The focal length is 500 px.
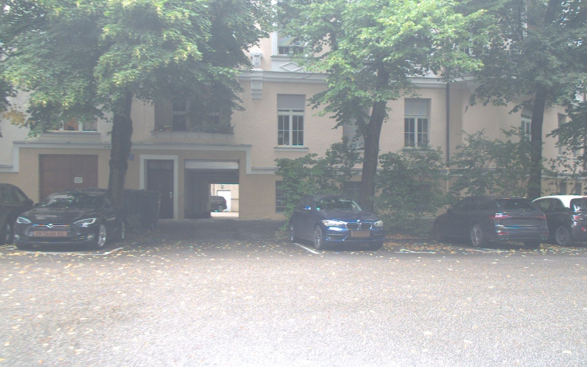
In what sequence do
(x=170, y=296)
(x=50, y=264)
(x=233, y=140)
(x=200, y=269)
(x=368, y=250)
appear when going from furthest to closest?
(x=233, y=140), (x=368, y=250), (x=50, y=264), (x=200, y=269), (x=170, y=296)

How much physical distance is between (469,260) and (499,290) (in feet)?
10.5

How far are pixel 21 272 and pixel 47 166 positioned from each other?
14654mm

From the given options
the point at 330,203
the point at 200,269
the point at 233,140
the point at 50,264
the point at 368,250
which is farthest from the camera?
the point at 233,140

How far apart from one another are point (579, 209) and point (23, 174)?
21136mm

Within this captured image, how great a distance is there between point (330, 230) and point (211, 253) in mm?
2950

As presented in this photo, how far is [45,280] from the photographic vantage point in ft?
26.1

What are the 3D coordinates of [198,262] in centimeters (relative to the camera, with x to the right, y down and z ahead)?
(-189, 150, 1005)

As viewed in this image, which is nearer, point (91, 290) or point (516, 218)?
point (91, 290)

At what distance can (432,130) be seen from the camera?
2443 centimetres

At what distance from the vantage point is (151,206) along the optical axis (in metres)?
18.1

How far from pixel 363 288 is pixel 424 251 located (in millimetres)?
5432

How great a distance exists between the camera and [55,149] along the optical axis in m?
21.9

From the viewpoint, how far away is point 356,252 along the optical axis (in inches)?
484

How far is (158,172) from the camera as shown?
23.0 m

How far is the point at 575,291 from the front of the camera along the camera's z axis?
7.38 m

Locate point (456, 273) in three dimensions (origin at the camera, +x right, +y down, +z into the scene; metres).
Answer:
(2.85, 1.50, 8.82)

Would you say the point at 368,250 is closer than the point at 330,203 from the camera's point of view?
Yes

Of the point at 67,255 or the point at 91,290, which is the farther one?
the point at 67,255

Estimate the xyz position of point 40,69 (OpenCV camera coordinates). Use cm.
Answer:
(-633, -273, 1265)

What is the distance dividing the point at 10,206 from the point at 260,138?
1193cm

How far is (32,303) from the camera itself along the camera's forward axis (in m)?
6.60

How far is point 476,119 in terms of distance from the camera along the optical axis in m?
24.0
